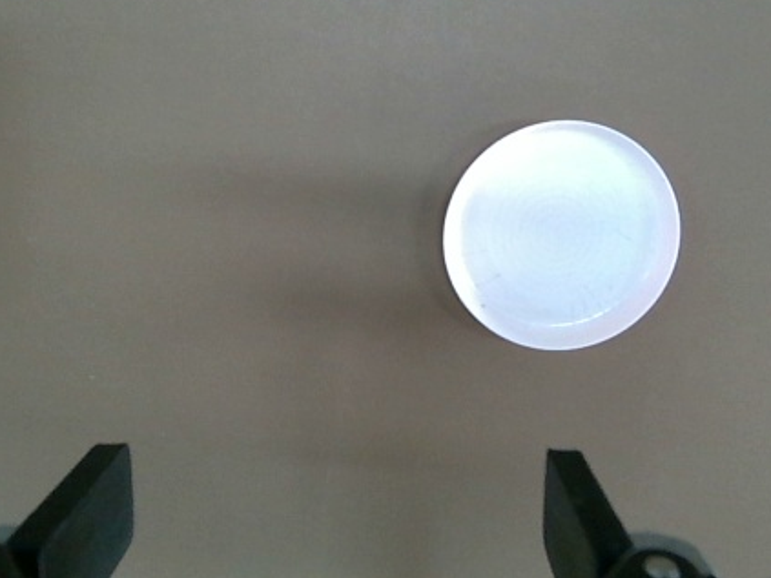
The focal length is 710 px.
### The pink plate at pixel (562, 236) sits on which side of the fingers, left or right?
right

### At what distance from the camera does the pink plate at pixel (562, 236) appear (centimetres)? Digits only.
56.6

